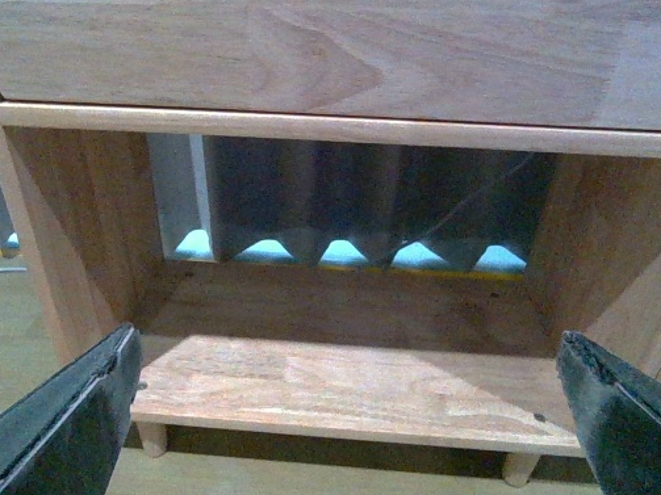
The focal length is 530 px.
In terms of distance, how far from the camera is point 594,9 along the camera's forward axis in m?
0.33

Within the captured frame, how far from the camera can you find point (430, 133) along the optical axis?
0.38m

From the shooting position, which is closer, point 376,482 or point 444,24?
point 444,24

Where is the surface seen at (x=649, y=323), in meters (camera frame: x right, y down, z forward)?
(0.287, 0.069, 0.487)

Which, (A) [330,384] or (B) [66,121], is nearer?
(B) [66,121]

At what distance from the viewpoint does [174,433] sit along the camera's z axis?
715 mm

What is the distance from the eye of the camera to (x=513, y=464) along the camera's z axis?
0.66 meters

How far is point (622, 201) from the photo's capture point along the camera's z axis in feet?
1.72

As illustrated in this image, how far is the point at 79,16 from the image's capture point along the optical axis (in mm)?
341

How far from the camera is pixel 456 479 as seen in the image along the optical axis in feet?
2.24

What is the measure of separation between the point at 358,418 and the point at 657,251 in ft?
1.10

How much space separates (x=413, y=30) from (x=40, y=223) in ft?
1.12

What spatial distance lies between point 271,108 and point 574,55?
205mm

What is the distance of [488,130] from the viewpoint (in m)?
0.38

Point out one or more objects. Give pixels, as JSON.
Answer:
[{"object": "light wood floor", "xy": [15, 363]}]

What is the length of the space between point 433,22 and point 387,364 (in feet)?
1.42

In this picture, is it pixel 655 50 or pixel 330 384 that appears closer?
pixel 655 50

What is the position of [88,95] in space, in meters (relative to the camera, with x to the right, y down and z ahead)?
(-0.177, -0.112, 0.371)
